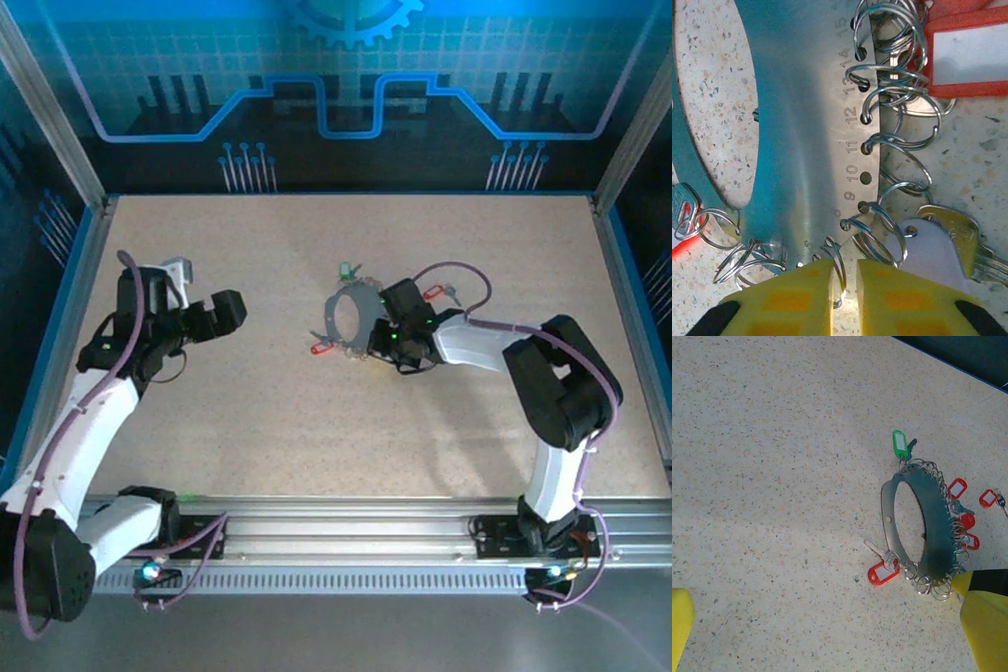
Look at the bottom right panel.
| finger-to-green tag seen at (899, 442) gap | 355 mm |
